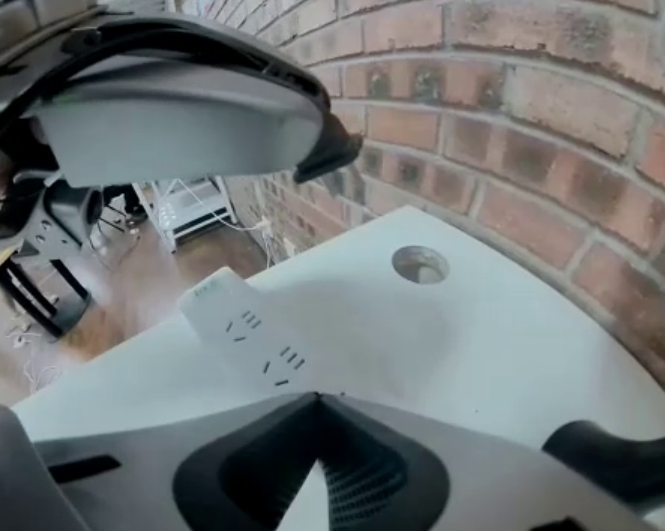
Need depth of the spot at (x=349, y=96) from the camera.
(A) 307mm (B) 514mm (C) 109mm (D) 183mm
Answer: (A)
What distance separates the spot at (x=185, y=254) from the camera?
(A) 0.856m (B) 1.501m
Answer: (B)
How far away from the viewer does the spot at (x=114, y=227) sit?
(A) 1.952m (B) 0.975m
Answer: (A)
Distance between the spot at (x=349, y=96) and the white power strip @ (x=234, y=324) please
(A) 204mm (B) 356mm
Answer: (B)
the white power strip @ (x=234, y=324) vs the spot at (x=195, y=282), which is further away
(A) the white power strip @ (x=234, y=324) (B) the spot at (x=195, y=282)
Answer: (B)
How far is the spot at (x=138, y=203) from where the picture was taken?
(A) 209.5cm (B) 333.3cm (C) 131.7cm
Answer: (A)
